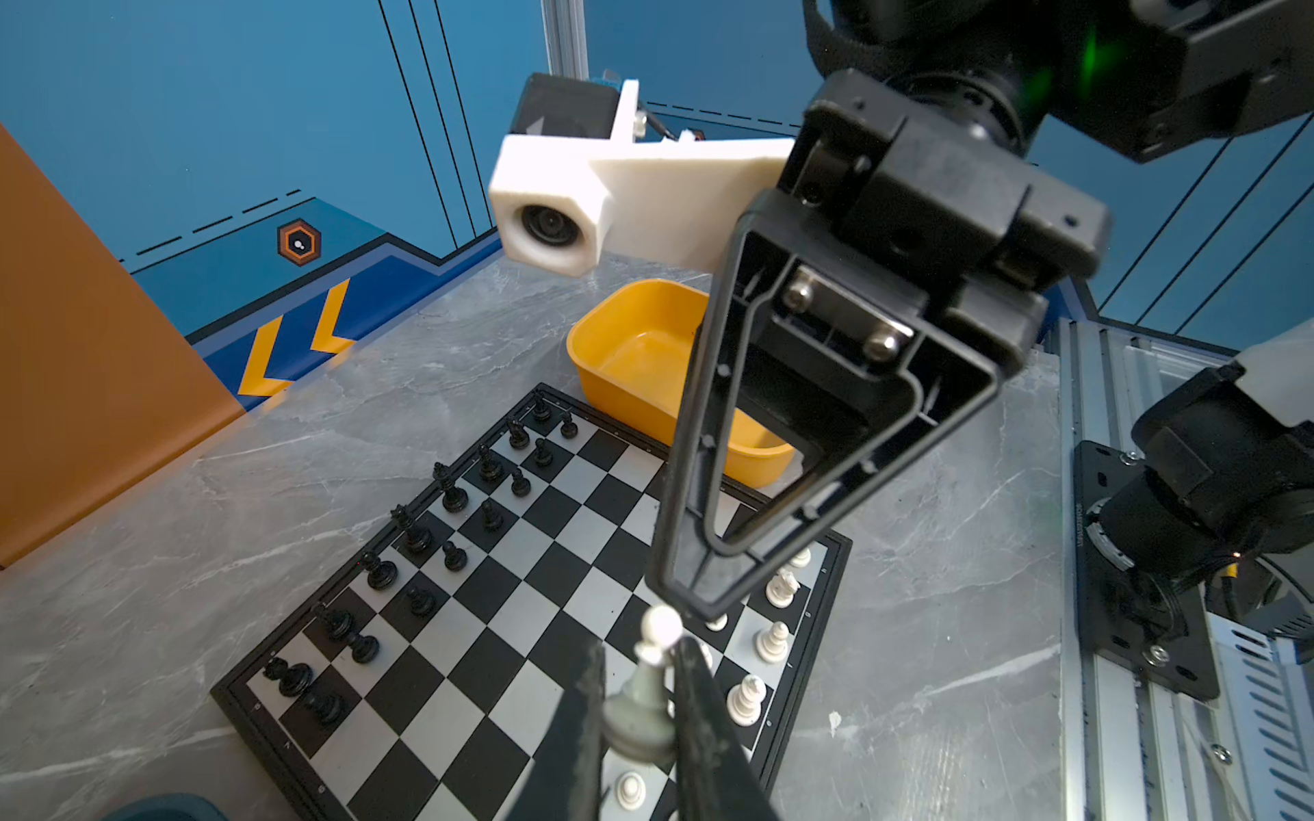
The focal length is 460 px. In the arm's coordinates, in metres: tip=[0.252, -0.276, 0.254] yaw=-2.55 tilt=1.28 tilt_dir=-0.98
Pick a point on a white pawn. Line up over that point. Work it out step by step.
White pawn: at (640, 703)
Where the gripper would land: (636, 668)
Error right in the picture ≈ 0.001 m
Error up in the picture ≈ -0.008 m
Picture right, in the arm's axes = (cos(yaw), sin(yaw)) = (cos(-2.55), sin(-2.55)) = (-0.830, -0.558)
Picture up, in the arm's axes = (-sin(yaw), cos(yaw)) = (0.558, -0.830)
Move = error right × picture right + error up × picture up = 0.001 × (-0.830, -0.558) + (-0.008) × (0.558, -0.830) = (-0.005, 0.006) m
Goal = tip + move = (0.252, -0.276) + (-0.005, 0.006) = (0.247, -0.270) m
Distance to move = √((-0.005)² + 0.006²) = 0.008 m
Already lined up (within 0.02 m)? 0.008 < 0.02, so yes
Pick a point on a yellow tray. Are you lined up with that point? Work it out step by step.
Yellow tray: at (640, 356)
Where the gripper would land: (636, 668)
Error right in the picture ≈ 0.003 m
Error up in the picture ≈ 0.381 m
Picture right, in the arm's axes = (cos(yaw), sin(yaw)) = (cos(-2.55), sin(-2.55)) = (-0.830, -0.558)
Picture up, in the arm's axes = (-sin(yaw), cos(yaw)) = (0.558, -0.830)
Move = error right × picture right + error up × picture up = 0.003 × (-0.830, -0.558) + 0.381 × (0.558, -0.830) = (0.210, -0.318) m
Goal = tip + move = (0.252, -0.276) + (0.210, -0.318) = (0.462, -0.594) m
Distance to move = √(0.210² + (-0.318)²) = 0.381 m
Lined up (within 0.02 m)? 0.381 ≥ 0.02, so no
